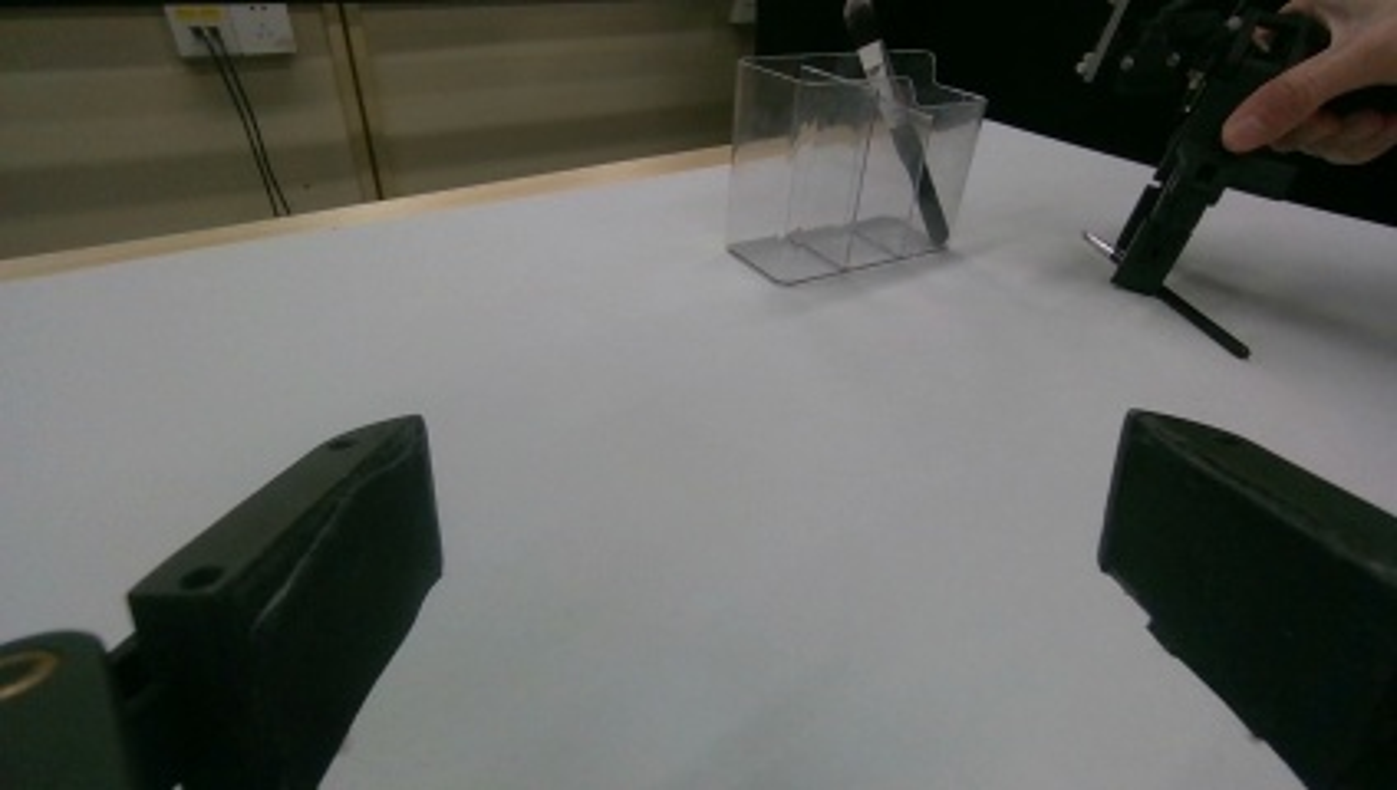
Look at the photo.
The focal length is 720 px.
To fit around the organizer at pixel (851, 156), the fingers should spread 12.9 cm.
